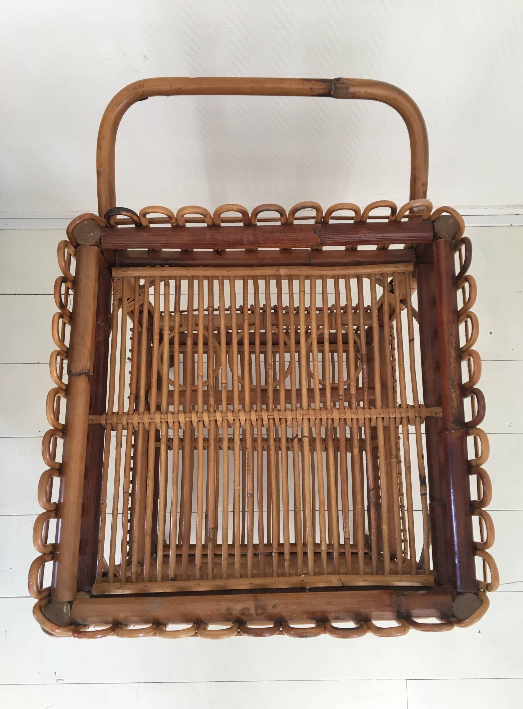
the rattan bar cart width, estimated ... 57 cm
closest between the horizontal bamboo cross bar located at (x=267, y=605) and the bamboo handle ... the horizontal bamboo cross bar
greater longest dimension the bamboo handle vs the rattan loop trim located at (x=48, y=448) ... the bamboo handle
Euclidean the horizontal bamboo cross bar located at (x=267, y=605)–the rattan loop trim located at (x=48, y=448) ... 31 cm
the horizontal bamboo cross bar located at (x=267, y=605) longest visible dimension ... 44 cm
